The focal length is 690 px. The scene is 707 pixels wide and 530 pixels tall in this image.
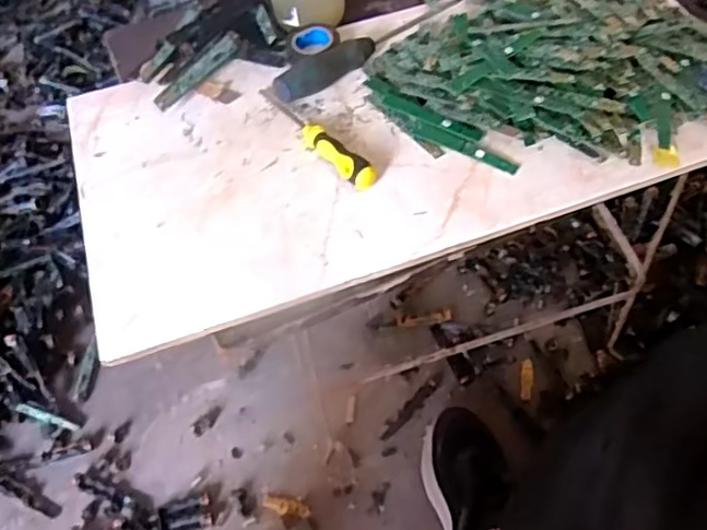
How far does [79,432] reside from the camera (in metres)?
0.915

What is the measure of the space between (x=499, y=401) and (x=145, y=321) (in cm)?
53.0

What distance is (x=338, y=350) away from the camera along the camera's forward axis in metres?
0.948

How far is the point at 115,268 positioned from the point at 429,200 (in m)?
0.242

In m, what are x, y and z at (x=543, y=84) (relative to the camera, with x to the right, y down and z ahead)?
(0.158, -0.150, 0.564)

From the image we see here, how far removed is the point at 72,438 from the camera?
909mm

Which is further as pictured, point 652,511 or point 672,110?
point 672,110

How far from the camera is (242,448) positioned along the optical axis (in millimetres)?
900

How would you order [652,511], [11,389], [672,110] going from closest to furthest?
[652,511], [672,110], [11,389]

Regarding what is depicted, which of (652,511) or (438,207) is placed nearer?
(652,511)

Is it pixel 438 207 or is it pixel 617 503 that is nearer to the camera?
pixel 617 503

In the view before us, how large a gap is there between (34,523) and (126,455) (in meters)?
0.121

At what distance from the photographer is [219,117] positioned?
24.17 inches

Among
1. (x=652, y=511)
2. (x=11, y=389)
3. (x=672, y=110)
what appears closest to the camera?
(x=652, y=511)

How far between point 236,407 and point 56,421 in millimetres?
228

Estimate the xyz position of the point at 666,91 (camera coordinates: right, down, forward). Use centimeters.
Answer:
(26.0, -14.4, 55.7)

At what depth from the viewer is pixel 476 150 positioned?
21.85 inches

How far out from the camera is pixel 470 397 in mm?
896

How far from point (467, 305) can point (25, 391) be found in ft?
1.935

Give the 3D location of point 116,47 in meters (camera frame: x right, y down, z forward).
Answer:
(-0.231, -0.213, 0.683)

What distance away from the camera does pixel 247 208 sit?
0.551 m

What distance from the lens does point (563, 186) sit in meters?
0.527

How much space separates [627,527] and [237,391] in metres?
0.597
